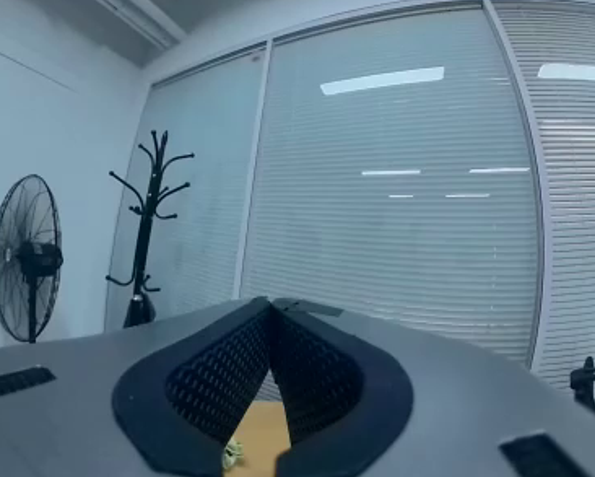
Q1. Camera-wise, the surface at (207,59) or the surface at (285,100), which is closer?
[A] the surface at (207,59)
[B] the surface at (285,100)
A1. B

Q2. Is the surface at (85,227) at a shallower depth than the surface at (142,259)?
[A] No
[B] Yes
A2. A

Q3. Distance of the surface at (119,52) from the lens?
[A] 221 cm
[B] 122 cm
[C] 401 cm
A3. B

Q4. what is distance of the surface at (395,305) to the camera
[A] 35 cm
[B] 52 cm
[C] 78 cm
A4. C

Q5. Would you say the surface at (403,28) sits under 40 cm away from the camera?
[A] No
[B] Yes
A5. A

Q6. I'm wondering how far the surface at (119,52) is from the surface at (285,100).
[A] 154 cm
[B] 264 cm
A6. A

